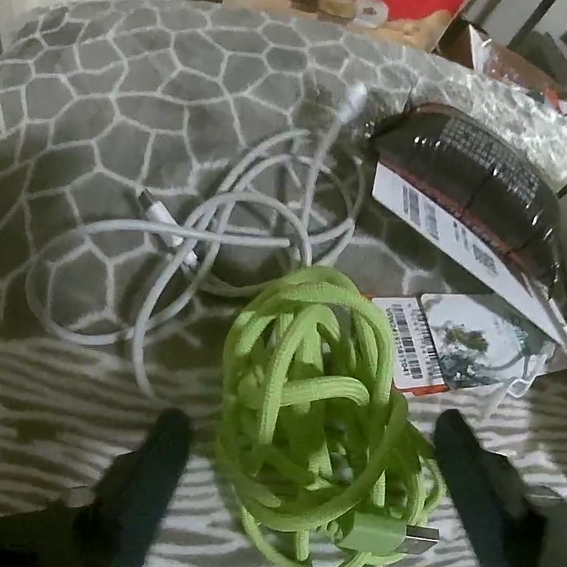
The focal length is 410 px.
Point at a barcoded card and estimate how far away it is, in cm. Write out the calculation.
Position in the image: (416, 374)
Endpoints: (394, 297), (423, 394)
Span in the image = sqrt((423 - 394)^2 + (394 - 297)^2) = 101 px
Actual span ≈ 4.1 cm
Depth = focal length * actual span / span in the image = 410 * 4.1 / 101 = 16.6 cm
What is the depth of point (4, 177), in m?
0.140
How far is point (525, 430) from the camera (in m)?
0.166
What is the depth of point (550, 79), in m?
0.606
